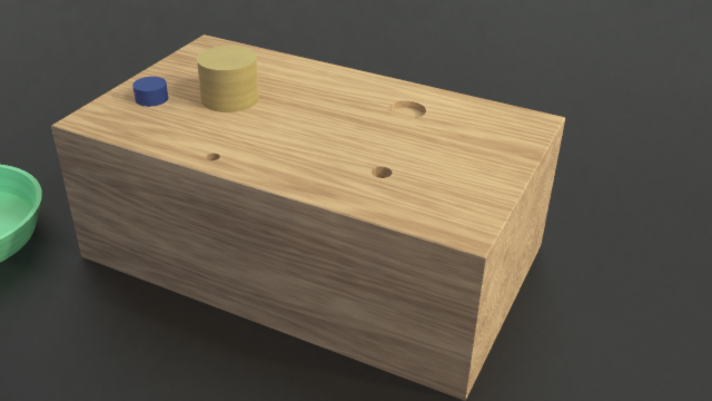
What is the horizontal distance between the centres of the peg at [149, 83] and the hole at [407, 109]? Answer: Approx. 12 centimeters.
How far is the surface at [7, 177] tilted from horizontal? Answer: Approx. 70°.
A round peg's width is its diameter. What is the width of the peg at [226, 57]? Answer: Approx. 3 centimeters.
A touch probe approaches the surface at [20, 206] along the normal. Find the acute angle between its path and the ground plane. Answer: Approx. 89°.
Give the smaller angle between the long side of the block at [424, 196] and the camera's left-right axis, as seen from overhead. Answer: Approx. 26°.
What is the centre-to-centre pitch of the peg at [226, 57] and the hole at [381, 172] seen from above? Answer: Approx. 9 centimeters.
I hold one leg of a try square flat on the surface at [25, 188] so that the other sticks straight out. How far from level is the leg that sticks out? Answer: Approx. 21°.
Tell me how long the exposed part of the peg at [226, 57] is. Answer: Approx. 2 centimeters.
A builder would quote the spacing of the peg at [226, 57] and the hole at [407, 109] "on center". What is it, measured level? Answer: Approx. 8 centimeters.
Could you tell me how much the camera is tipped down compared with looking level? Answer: Approx. 35°.
